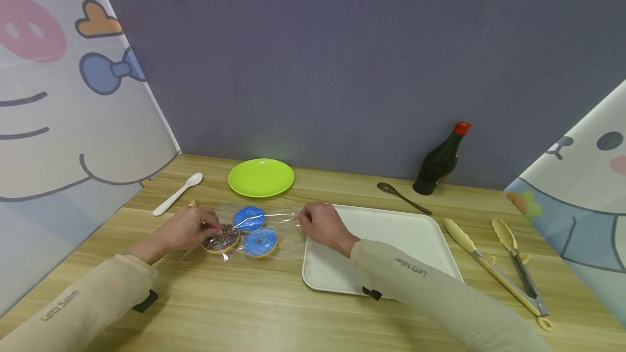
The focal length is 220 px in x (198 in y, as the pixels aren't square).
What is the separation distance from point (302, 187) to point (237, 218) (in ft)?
0.637

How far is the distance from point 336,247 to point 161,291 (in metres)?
0.305

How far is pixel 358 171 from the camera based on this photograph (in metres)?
0.663

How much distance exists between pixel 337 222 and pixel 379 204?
0.218 m

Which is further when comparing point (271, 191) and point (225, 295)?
point (271, 191)

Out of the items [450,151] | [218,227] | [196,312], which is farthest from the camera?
[450,151]

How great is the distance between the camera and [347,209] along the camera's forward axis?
1.844ft

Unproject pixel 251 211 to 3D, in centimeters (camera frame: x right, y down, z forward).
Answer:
(-14.0, 8.7, 48.7)

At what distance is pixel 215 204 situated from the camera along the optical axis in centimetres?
53.1

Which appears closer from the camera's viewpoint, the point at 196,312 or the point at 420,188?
the point at 196,312

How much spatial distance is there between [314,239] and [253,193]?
23.4 cm

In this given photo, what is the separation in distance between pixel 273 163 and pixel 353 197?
23.9 cm

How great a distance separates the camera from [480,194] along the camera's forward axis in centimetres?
63.7

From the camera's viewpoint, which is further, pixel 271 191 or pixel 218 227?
pixel 271 191

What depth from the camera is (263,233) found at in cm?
43.4

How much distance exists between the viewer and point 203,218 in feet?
1.287

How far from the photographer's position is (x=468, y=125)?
1.621 feet

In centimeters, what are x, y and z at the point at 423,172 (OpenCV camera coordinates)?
(29.8, -1.0, 60.7)

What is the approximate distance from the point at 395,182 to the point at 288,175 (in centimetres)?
32.1

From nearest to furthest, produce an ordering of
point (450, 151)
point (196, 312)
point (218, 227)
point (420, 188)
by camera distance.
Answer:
point (196, 312)
point (218, 227)
point (450, 151)
point (420, 188)

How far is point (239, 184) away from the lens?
22.20 inches

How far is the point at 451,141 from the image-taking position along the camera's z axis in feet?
1.709

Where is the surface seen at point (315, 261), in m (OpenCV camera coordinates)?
(0.000, 0.185, 0.430)
